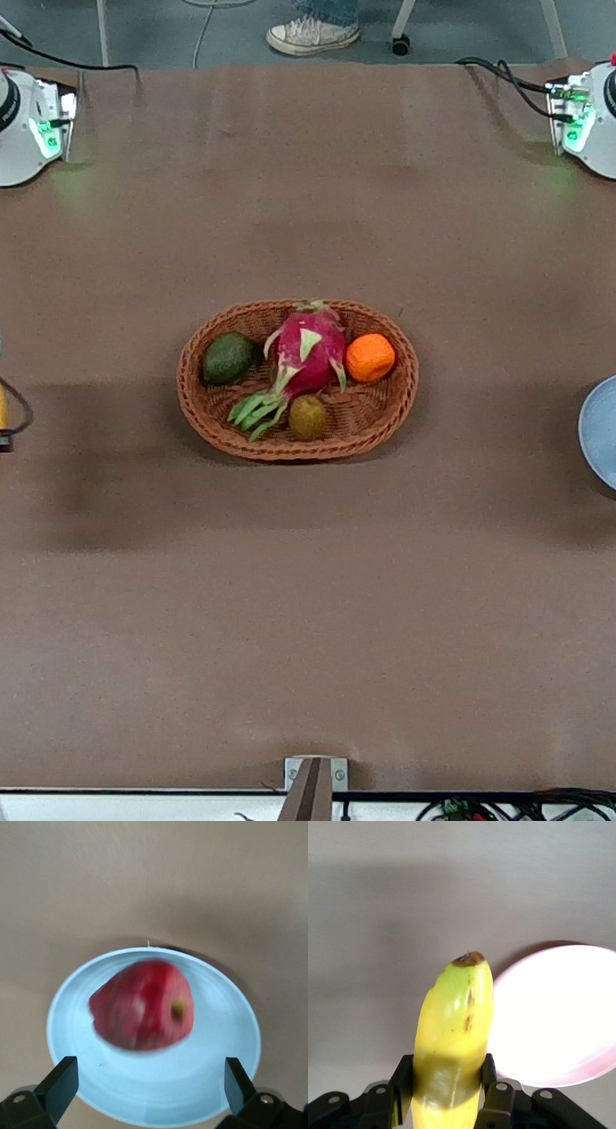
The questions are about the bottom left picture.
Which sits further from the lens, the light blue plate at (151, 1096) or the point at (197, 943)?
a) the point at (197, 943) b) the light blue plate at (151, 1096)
b
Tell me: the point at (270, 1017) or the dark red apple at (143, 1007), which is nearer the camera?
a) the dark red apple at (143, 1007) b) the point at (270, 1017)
a
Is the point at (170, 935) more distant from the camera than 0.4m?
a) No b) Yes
a
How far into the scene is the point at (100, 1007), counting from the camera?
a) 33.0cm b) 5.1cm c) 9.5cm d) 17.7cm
d
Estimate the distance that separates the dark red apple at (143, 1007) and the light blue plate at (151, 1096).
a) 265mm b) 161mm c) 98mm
b
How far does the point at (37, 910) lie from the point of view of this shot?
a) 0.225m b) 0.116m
a
